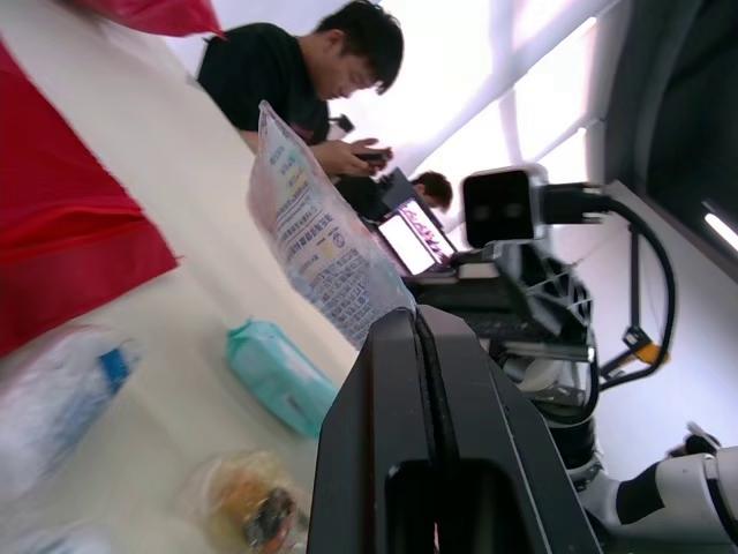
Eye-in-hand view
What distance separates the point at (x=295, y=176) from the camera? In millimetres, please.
129 millimetres, roughly.

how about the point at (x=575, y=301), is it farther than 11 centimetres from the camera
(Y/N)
Y

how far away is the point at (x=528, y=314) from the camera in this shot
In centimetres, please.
It's roughly 19.6 centimetres from the lens.

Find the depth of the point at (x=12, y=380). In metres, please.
Around 0.146 metres.

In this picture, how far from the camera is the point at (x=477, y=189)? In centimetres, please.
Close to 23.1 centimetres.

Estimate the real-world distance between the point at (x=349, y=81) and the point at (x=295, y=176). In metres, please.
That's roughly 1.050 metres.

